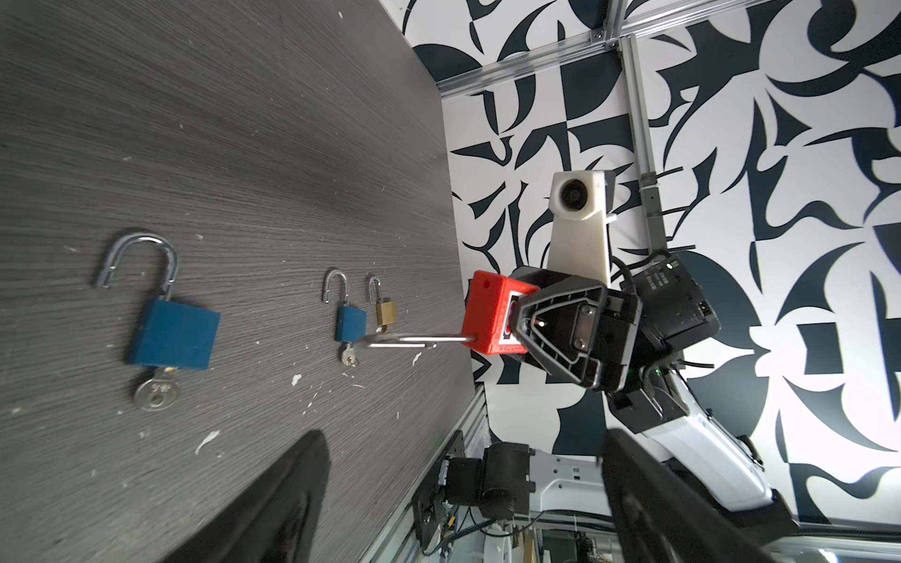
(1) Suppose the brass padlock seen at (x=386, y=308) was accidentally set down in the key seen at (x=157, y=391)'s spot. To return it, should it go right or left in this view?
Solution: Right.
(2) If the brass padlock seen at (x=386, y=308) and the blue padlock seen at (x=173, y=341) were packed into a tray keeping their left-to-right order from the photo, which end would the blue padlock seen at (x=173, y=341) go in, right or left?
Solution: Left.
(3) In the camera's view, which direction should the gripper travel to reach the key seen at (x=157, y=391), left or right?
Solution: Left.
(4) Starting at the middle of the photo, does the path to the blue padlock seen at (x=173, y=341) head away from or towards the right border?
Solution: Away from.
